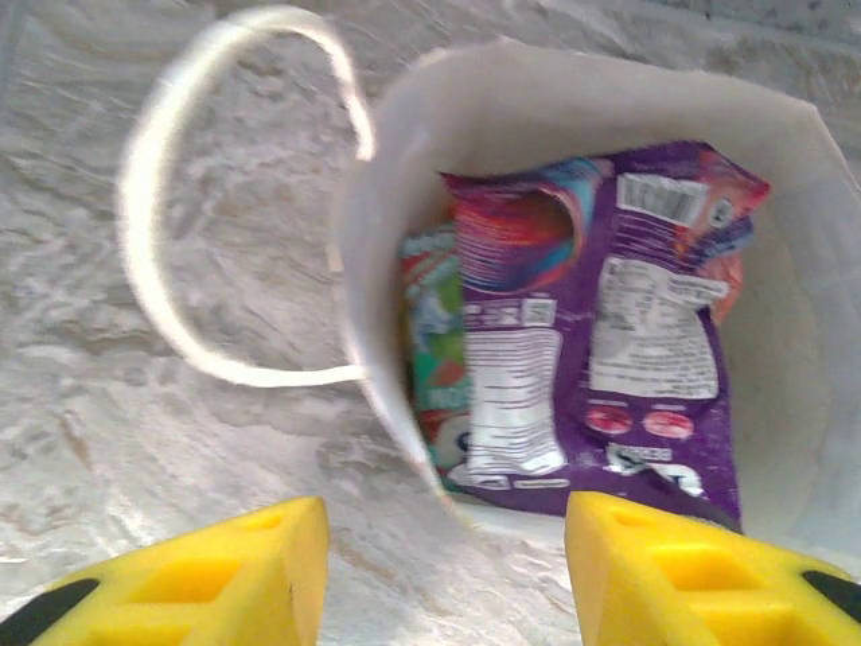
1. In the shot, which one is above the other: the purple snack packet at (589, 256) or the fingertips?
The purple snack packet at (589, 256).
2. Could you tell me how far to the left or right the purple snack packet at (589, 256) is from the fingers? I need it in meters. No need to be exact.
Right 0.06 meters.
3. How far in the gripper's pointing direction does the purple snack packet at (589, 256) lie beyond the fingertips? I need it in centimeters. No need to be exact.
14 centimeters.
